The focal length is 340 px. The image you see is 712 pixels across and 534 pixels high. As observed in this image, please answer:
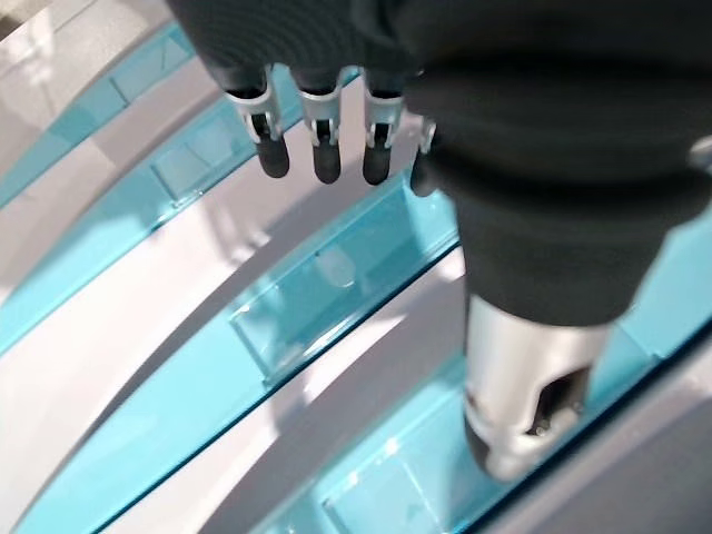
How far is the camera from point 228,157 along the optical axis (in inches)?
9.48

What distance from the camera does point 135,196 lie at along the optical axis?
25.2cm

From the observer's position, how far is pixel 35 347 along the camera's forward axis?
23.8 cm

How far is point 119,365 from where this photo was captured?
0.709 feet

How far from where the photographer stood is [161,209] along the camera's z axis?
0.242 meters

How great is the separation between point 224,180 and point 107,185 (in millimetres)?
110

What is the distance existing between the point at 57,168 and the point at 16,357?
0.166m

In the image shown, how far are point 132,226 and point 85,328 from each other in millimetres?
77

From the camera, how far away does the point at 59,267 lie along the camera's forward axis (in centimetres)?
25.3

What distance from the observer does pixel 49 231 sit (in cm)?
27.3

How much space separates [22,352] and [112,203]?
121mm

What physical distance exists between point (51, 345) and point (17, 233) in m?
0.124

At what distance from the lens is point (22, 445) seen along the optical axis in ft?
0.710

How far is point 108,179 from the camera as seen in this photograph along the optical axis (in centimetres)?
27.4

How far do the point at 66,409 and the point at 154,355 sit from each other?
6.8 centimetres

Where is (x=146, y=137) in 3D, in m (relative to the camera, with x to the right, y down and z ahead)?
(-0.165, -0.126, 0.278)

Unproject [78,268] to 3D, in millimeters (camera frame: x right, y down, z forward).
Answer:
(-196, -19, 248)

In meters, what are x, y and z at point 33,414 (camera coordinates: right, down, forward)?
(-0.204, 0.077, 0.221)
